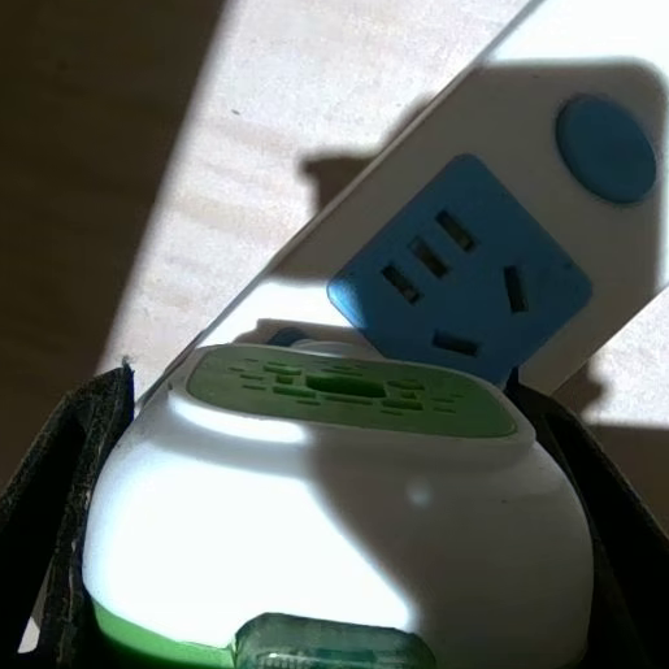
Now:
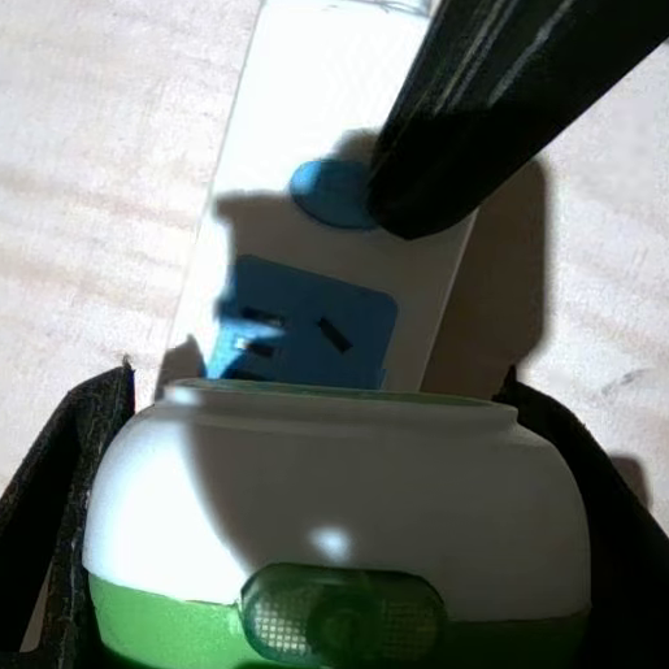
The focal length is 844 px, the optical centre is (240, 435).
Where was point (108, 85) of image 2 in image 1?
[390, 47]
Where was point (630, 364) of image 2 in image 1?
out of view
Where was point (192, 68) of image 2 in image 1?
[484, 31]
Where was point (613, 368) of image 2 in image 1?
out of view
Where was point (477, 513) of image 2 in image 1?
on the gripper
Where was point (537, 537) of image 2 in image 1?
on the gripper
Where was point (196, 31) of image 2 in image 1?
out of view
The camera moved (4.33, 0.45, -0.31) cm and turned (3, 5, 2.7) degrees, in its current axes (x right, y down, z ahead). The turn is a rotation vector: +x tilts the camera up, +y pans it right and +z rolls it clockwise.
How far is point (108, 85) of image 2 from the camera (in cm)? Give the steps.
Same point in image 1: (390, 47)
Lens distortion: small
With the camera's turn undone = (390, 47) rotated by (-3, -5, -2.7) degrees = (296, 98)
Shift in x = 296 - 108 = 188 px
Pixels from centre = 296 - 240 = 56 px
Depth = (focal length * move right - pixels from centre * move ahead) / shift = (844 * 4.33 - 56 * (-0.31)) / 188 = (3654.52 - (-17.36)) / 188 = 3671.88 / 188 = 19.5 cm
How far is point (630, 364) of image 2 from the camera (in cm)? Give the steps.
Same point in image 1: out of view, so can't triangulate
Depth by eye ≈ 18.8 cm
